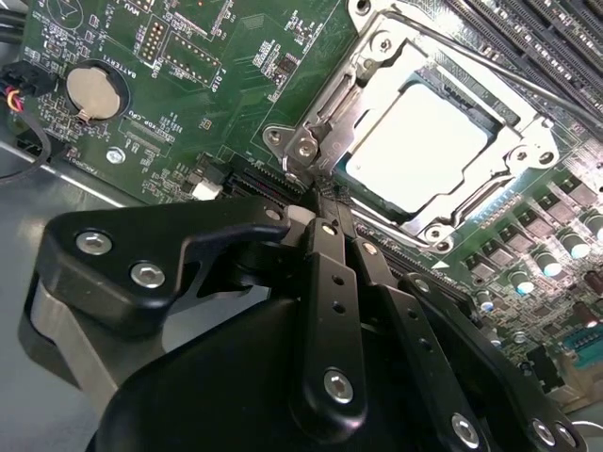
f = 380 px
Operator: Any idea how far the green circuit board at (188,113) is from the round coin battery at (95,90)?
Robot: 34 millimetres
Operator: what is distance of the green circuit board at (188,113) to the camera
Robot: 148 millimetres
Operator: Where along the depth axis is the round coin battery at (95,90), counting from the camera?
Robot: 138 millimetres
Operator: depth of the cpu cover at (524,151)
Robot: 141 millimetres
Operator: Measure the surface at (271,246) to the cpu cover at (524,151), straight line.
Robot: 105 millimetres
